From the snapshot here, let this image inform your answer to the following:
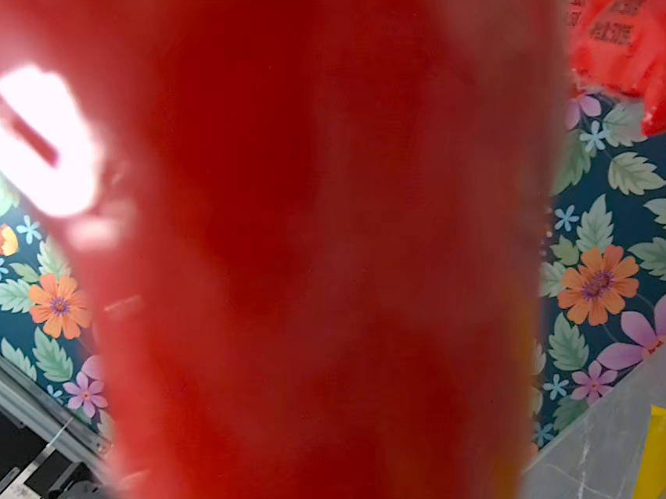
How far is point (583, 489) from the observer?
53.9 centimetres

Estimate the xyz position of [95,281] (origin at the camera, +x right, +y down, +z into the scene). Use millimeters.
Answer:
(-28, 4, 64)

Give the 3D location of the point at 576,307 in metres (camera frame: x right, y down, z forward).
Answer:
(0.320, 0.073, 0.669)

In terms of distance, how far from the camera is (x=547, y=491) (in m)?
0.58

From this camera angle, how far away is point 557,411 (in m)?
0.70

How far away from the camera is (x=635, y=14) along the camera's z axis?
0.522ft

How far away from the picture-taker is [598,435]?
0.58m

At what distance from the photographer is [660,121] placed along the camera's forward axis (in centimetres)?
13.8

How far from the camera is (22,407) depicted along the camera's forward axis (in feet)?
2.43

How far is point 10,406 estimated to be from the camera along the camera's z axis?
2.430 ft

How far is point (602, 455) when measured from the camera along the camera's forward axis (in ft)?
1.80

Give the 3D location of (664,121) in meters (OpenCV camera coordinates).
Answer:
(0.088, -0.031, 0.138)

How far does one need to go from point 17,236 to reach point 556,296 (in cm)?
71.3

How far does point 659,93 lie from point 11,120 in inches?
5.76
